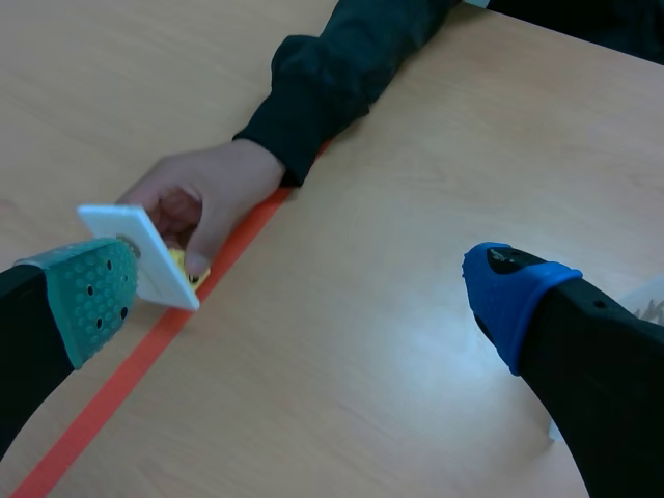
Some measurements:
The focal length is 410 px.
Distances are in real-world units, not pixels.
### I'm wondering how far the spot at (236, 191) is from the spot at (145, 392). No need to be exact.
Best guess: 17 cm.

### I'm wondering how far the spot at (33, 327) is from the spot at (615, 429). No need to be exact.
Best guess: 11 cm.

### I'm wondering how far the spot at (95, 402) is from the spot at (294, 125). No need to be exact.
Best guess: 27 cm.

